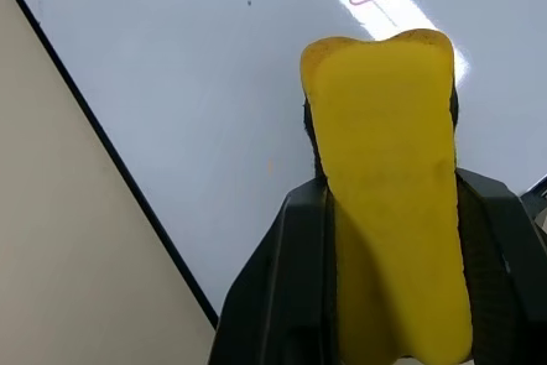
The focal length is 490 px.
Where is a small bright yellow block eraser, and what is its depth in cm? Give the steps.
Location: (379, 97)
Opposite edges: (375, 43), (398, 357)
Span in pixels = √((398 − 375)² + (357 − 43)²) = 315 px
True span ≈ 5.7 cm
Distance from the camera = focal length × true span ÷ span in pixels = 490 × 5.7 ÷ 315 = 8.9 cm
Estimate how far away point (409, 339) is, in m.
0.080
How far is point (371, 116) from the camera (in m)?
0.091
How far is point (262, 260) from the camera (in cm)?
7.4
